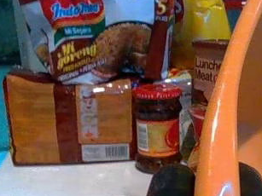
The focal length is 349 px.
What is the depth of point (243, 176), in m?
0.077
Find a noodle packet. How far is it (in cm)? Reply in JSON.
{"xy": [101, 19], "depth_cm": 41.6}
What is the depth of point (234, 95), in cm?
7.6
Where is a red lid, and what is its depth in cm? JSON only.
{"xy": [157, 92], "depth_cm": 42.0}
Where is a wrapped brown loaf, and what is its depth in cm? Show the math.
Position in the image: (66, 122)
Edge pixels: (8, 118), (132, 114)
Apparent span = √((132 - 8)² + (118 - 114)²) = 124 px
Real span ≈ 15.8 cm
Distance from the camera = focal length · real span / apparent span = 349 · 15.8 / 124 = 44.5 cm
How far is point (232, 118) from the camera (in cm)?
7.4
